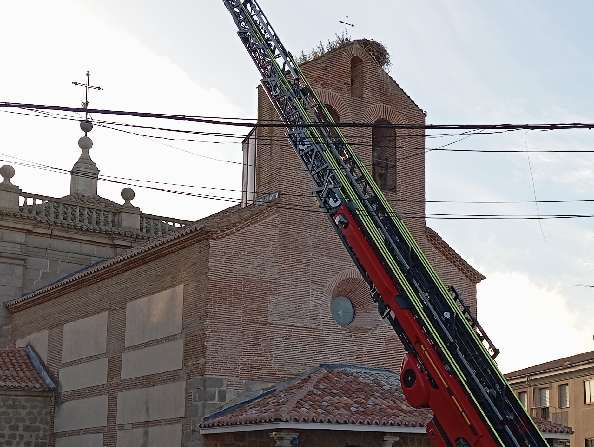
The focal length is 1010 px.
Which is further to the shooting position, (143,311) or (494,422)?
(143,311)

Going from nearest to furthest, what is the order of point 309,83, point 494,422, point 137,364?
point 494,422, point 309,83, point 137,364

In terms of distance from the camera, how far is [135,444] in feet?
88.3

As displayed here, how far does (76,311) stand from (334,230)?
32.2 feet

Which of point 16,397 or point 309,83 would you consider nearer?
point 309,83

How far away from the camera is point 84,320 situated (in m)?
31.3

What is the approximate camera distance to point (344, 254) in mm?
27676

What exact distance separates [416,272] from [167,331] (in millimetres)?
12777

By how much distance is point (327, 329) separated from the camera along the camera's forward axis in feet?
87.9

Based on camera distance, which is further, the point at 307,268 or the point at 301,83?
the point at 307,268

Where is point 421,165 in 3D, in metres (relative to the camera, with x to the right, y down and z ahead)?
(3.64, -1.68, 29.64)

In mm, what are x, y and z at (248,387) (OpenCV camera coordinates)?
(-1194, 4059, 25105)

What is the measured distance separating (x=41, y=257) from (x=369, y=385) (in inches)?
675

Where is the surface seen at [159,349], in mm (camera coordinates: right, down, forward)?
(-3545, 3294, 26684)

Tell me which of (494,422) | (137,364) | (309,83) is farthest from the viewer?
(137,364)

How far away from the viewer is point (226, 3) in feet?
65.8

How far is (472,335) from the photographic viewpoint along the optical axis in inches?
563

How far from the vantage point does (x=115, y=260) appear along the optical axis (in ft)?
97.7

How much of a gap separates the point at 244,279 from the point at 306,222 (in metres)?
2.54

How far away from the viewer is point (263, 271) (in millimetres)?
25955

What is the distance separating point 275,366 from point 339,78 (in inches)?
326

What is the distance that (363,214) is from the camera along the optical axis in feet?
51.8

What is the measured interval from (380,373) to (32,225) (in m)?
16.5
